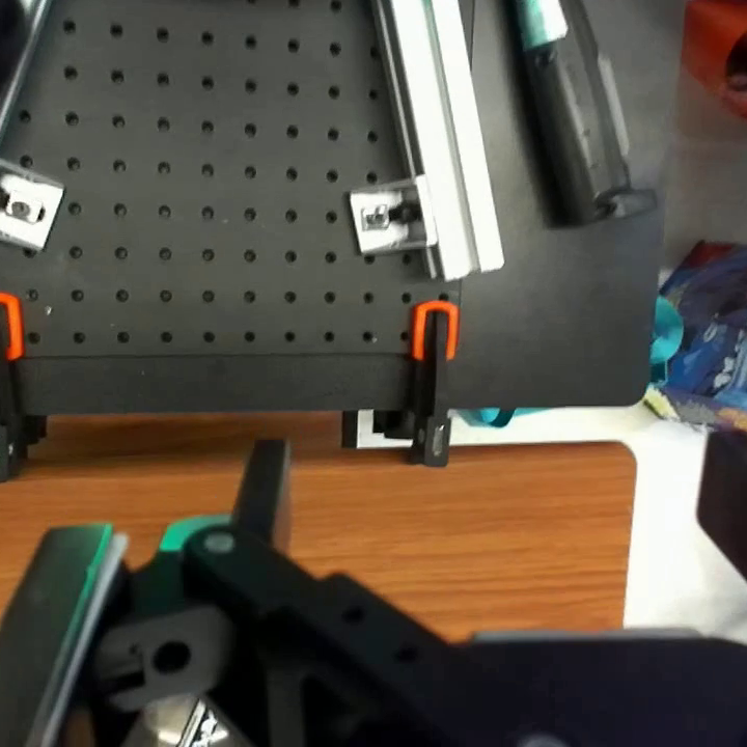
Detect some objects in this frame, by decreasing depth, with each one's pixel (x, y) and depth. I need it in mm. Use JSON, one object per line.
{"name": "teal tape roll", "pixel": [668, 324], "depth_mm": 1221}
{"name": "orange black clamp", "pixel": [436, 327], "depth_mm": 488}
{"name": "black handheld tool", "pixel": [574, 94], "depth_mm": 478}

